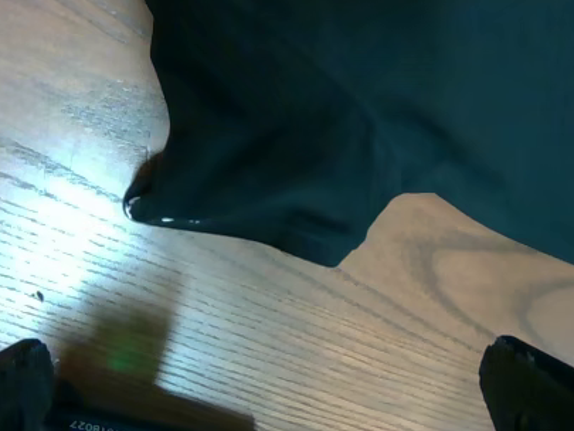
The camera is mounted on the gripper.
- Would you say the dark fabric at (486,75) is left or right of the gripper?
[A] left
[B] right
- B
- Does the hand have to go higher or lower in its camera image to point at the dark fabric at (486,75)?
[A] down
[B] up
- B
- How much further along its pointing direction must the tool tip go to reach the level of the dark fabric at (486,75)?
[A] 1.258 metres
[B] 0.209 metres
[C] 0.380 metres
[D] 0.691 metres
- B
